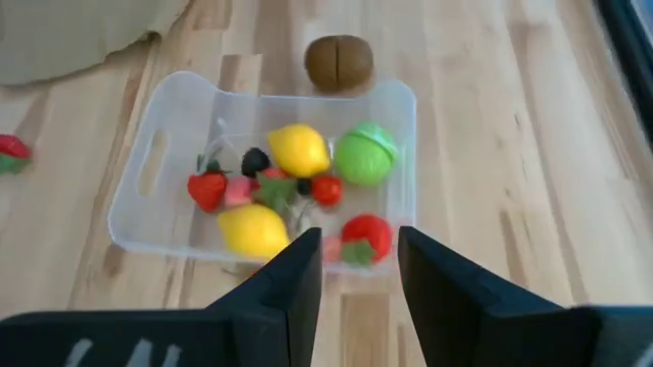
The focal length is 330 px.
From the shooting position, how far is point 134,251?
0.283m

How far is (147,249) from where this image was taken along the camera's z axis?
28.3cm

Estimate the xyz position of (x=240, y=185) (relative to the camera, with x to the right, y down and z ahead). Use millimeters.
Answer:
(-77, -1, 280)

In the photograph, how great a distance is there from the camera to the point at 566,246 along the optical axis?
0.872 feet

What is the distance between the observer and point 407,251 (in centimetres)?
9.3

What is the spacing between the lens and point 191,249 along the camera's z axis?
279 mm

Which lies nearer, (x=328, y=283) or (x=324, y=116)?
(x=328, y=283)

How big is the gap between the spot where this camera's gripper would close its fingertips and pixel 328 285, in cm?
16.8

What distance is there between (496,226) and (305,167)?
0.165 m

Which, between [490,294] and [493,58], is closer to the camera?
[490,294]

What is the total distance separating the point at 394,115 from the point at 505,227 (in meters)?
0.140

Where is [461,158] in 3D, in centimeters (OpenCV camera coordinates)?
(11.7, -2.4, 29.9)

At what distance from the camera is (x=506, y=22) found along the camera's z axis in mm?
356

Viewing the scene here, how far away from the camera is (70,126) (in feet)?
1.098

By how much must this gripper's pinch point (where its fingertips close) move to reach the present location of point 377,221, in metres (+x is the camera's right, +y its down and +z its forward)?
(0.025, 0.010, 0.151)

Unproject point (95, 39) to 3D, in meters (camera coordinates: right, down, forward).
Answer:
(-0.265, -0.165, 0.370)

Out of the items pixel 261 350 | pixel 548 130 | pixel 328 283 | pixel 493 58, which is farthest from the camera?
pixel 493 58

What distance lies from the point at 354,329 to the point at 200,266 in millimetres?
135

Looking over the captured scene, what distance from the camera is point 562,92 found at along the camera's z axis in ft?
1.050

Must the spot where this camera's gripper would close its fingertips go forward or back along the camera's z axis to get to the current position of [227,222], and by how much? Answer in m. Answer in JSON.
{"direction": "forward", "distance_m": 0.146}

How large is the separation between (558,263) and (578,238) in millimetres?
29

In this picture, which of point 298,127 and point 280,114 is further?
point 280,114

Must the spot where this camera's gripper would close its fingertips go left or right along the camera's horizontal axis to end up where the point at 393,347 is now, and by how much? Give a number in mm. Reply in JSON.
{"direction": "right", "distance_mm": 35}

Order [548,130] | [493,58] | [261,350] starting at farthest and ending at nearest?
[493,58], [548,130], [261,350]

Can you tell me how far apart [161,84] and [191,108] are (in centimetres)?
4.7

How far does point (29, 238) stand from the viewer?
292 mm

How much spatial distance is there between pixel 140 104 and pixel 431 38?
1.027ft
